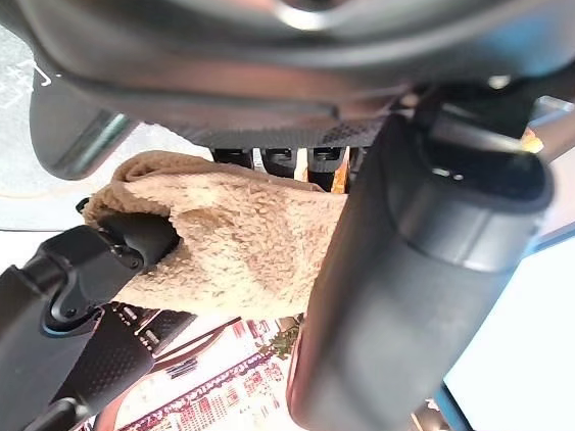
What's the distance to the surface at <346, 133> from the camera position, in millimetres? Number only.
73
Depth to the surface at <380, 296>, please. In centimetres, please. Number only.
6.3
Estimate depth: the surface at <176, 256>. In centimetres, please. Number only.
11.0
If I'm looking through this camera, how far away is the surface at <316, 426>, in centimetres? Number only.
9.5
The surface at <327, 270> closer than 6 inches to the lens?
yes
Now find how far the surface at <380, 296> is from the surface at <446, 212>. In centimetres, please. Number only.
2.2
